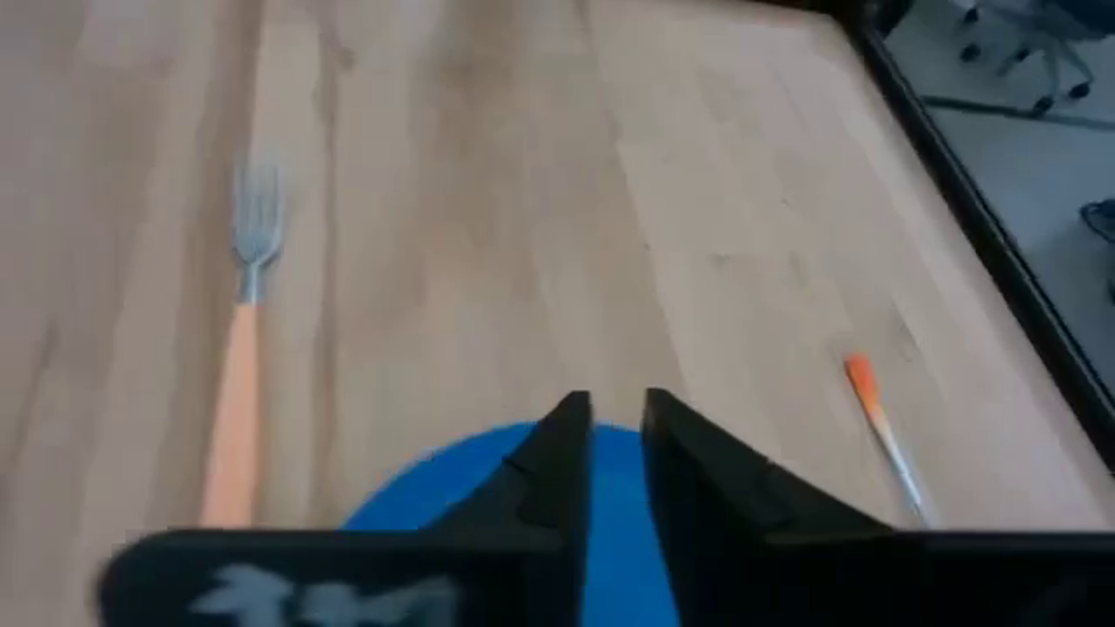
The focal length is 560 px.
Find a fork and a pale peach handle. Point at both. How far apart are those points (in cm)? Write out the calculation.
Fork: at (256, 194), depth ≈ 30.6 cm
Pale peach handle: at (234, 444), depth ≈ 24.5 cm
Difference in the image plane ≈ 12.5 cm
Depth difference = 30.6 - 24.5 = 6.1 cm
Distance = sqrt(difference in the image plane^2 + depth difference^2) = sqrt(12.5^2 + 6.1^2) = 13.9 cm
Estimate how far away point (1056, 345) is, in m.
0.412
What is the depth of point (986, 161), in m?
2.190
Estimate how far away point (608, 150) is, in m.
0.398
